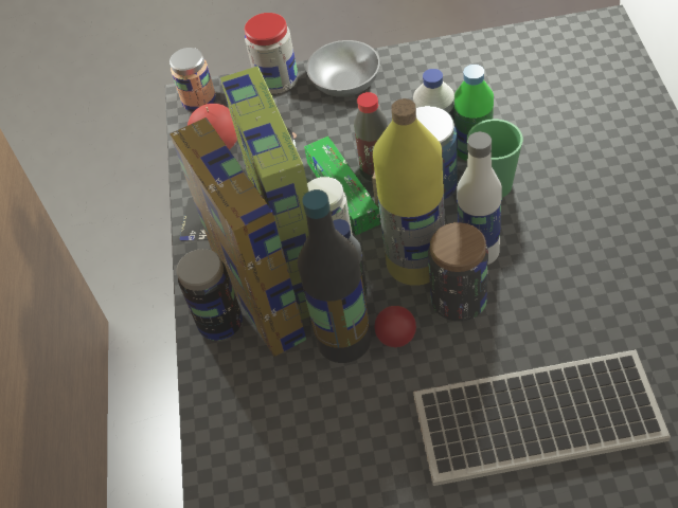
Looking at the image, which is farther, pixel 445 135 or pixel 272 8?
pixel 272 8

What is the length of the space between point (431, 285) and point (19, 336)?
2.478 feet

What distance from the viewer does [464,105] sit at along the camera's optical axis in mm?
1410

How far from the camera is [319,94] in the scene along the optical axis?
163.0cm

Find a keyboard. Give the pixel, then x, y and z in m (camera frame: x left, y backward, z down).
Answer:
(538, 417), at (-0.254, -1.200, 0.208)

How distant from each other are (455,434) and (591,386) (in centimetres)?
18.9

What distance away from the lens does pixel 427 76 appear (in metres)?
1.422

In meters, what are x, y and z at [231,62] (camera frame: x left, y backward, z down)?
(0.308, -2.739, -0.548)

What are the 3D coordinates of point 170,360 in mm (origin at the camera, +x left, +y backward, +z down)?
(378, -2149, 239)

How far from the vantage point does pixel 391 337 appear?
49.98 inches

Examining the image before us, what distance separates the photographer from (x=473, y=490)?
117.0 centimetres

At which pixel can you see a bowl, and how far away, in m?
(343,68), 1.657 m

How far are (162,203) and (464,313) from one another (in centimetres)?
131.4

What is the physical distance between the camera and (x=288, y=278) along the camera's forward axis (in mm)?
1214

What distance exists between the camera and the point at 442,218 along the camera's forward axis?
50.69 inches

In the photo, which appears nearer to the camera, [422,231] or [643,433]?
[643,433]

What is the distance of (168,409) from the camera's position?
207.3 cm

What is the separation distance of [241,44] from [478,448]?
186.6 cm

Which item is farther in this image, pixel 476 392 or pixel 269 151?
pixel 476 392

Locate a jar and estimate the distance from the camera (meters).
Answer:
[192, 78], 1.571 meters
